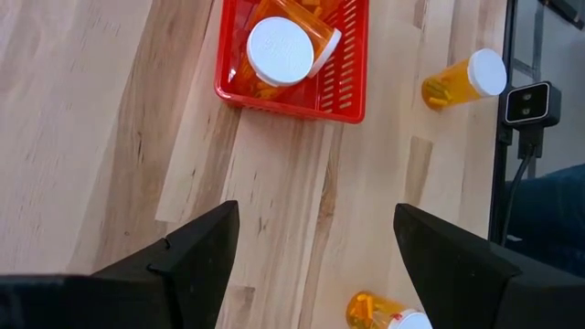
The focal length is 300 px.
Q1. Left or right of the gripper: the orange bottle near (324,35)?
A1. Right

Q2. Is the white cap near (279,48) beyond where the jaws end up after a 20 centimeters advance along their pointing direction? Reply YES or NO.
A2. NO

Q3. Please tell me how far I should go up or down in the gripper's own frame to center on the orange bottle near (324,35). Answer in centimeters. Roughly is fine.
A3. Up 7 centimeters

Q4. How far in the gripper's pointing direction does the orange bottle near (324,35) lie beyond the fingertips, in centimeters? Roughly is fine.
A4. 16 centimeters

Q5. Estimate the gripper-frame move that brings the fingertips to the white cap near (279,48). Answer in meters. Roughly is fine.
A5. Left 0.02 meters / up 0.06 meters / forward 0.11 meters

